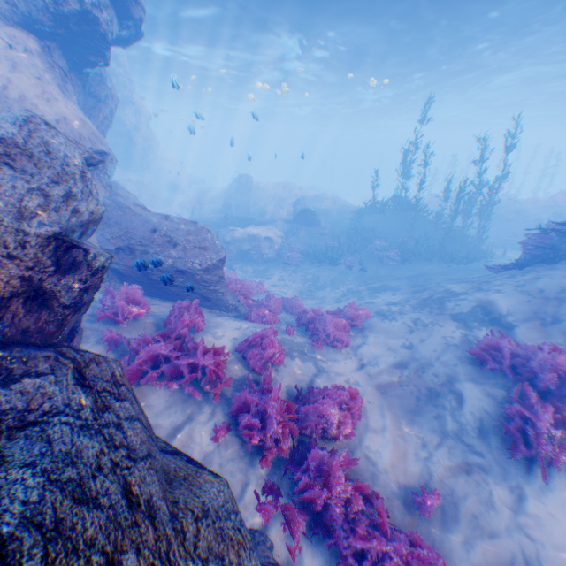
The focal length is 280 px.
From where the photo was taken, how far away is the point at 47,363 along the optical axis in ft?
9.80

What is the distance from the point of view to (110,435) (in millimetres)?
2557

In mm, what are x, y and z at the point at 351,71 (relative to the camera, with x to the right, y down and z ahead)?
(6070, -18758, 25062)

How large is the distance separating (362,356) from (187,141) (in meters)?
64.7

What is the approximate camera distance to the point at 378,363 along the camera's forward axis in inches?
306

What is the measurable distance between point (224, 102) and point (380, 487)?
46.7m

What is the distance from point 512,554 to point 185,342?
6.42 metres

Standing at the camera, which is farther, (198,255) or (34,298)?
(198,255)

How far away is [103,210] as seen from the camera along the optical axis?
463 centimetres

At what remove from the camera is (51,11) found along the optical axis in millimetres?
8336

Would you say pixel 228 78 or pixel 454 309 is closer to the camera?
pixel 454 309

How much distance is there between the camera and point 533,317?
770 cm

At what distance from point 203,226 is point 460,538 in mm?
9733

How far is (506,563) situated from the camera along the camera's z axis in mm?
4074

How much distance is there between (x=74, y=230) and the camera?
13.5 ft

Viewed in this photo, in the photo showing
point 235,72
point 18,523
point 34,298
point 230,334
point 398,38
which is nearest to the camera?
point 18,523

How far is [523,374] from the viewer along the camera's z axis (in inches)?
238

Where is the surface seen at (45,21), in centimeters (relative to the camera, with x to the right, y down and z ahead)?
(-710, -781, 846)

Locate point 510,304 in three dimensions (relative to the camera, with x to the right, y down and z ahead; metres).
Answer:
(6.66, 0.63, 8.27)

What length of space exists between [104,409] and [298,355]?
5.20 m

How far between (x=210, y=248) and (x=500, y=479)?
895cm

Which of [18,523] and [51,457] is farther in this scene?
[51,457]

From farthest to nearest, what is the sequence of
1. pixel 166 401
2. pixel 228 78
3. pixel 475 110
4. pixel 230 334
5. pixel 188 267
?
pixel 475 110
pixel 228 78
pixel 188 267
pixel 230 334
pixel 166 401
